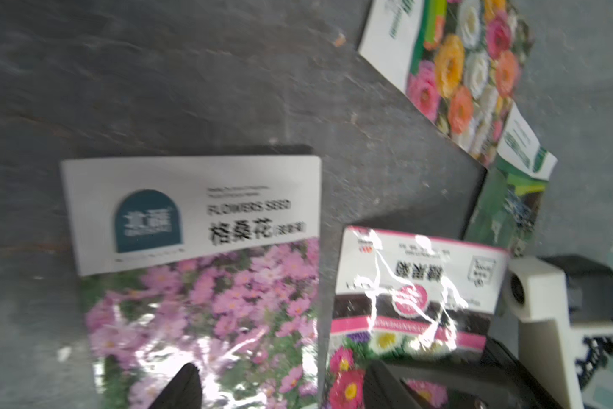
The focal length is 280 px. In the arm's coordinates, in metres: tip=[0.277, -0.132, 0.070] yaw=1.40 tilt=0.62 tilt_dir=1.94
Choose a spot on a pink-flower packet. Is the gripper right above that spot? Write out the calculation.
Pink-flower packet: pixel (196, 282)
Spot straight below the gripper: (222, 313)
Error right in the image ≈ -0.012 m
Error up in the image ≈ 0.016 m
Image right, in the arm's axes = (cos(yaw), sin(yaw)) = (cos(1.40), sin(1.40)) = (0.170, 0.985)
Image up, in the arm's axes = (-sin(yaw), cos(yaw)) = (-0.985, 0.170)
Move = error right × image right + error up × image up = -0.012 × (0.170, 0.985) + 0.016 × (-0.985, 0.170) = (-0.018, -0.009) m
Target = tip + move = (0.277, -0.132) + (-0.018, -0.009) = (0.259, -0.141) m
Length of the move = √((-0.018)² + (-0.009)²) = 0.02012 m
Lined up (within 0.02 m)? 0.02012 ≥ 0.02, so no
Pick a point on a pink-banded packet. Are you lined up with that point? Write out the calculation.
Pink-banded packet: pixel (398, 317)
Spot straight below the gripper: (222, 313)
Error right in the image ≈ 0.118 m
Error up in the image ≈ -0.027 m
Image right, in the arm's axes = (cos(yaw), sin(yaw)) = (cos(1.40), sin(1.40)) = (0.170, 0.985)
Image up, in the arm's axes = (-sin(yaw), cos(yaw)) = (-0.985, 0.170)
Move = error right × image right + error up × image up = 0.118 × (0.170, 0.985) + (-0.027) × (-0.985, 0.170) = (0.047, 0.112) m
Target = tip + move = (0.277, -0.132) + (0.047, 0.112) = (0.324, -0.020) m
Length of the move = √(0.047² + 0.112²) = 0.121 m
Lined up (within 0.02 m)? 0.121 ≥ 0.02, so no
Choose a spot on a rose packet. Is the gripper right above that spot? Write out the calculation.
Rose packet: pixel (455, 53)
Spot straight below the gripper: (222, 313)
Error right in the image ≈ 0.180 m
Error up in the image ≈ 0.143 m
Image right, in the arm's axes = (cos(yaw), sin(yaw)) = (cos(1.40), sin(1.40)) = (0.170, 0.985)
Image up, in the arm's axes = (-sin(yaw), cos(yaw)) = (-0.985, 0.170)
Move = error right × image right + error up × image up = 0.180 × (0.170, 0.985) + 0.143 × (-0.985, 0.170) = (-0.110, 0.202) m
Target = tip + move = (0.277, -0.132) + (-0.110, 0.202) = (0.167, 0.070) m
Length of the move = √((-0.110)² + 0.202²) = 0.230 m
Lined up (within 0.02 m)? 0.230 ≥ 0.02, so no
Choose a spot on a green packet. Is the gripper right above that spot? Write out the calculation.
Green packet: pixel (508, 203)
Spot straight below the gripper: (222, 313)
Error right in the image ≈ 0.299 m
Error up in the image ≈ 0.033 m
Image right, in the arm's axes = (cos(yaw), sin(yaw)) = (cos(1.40), sin(1.40)) = (0.170, 0.985)
Image up, in the arm's axes = (-sin(yaw), cos(yaw)) = (-0.985, 0.170)
Move = error right × image right + error up × image up = 0.299 × (0.170, 0.985) + 0.033 × (-0.985, 0.170) = (0.018, 0.300) m
Target = tip + move = (0.277, -0.132) + (0.018, 0.300) = (0.295, 0.168) m
Length of the move = √(0.018² + 0.300²) = 0.301 m
Lined up (within 0.02 m)? 0.301 ≥ 0.02, so no
